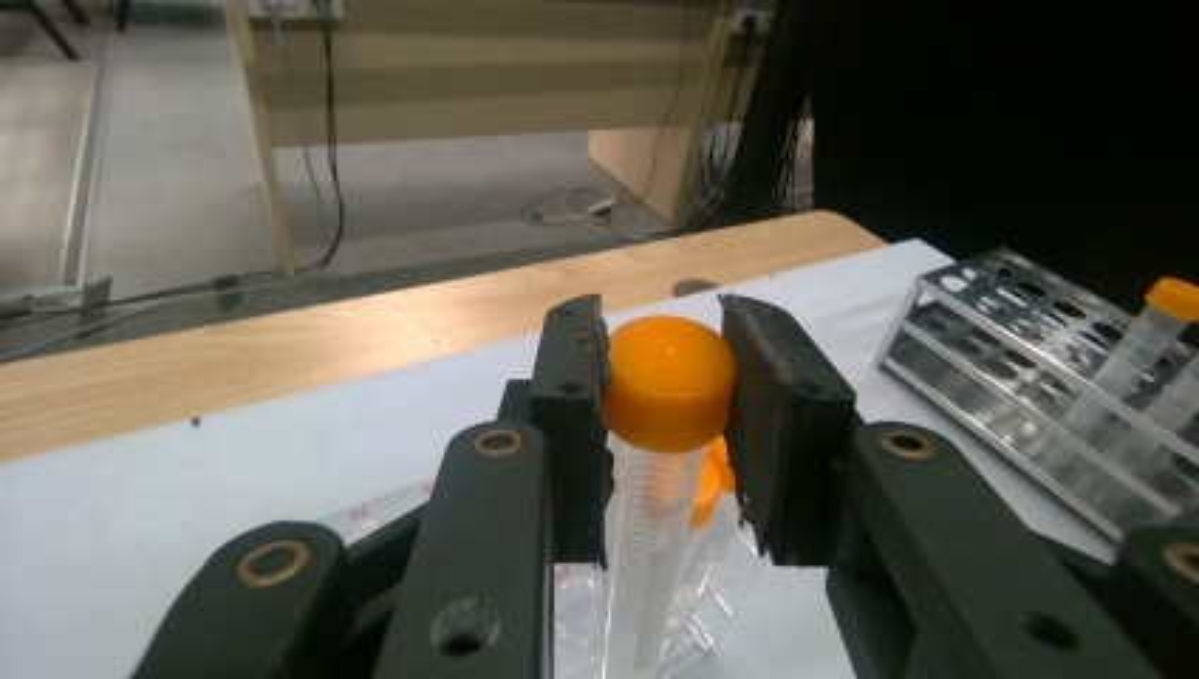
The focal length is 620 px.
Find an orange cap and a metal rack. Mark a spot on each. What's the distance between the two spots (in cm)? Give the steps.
Orange cap: at (668, 357), depth ≈ 9.5 cm
Metal rack: at (1005, 335), depth ≈ 33.8 cm
Gap across the image ≈ 21.5 cm
Depth gap = 33.8 - 9.5 = 24.3 cm
Distance = sqrt(gap across the image^2 + depth gap^2) = sqrt(21.5^2 + 24.3^2) = 32.4 cm
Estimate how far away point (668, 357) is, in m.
0.095
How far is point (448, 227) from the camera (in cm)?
184.3
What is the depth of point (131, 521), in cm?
25.8
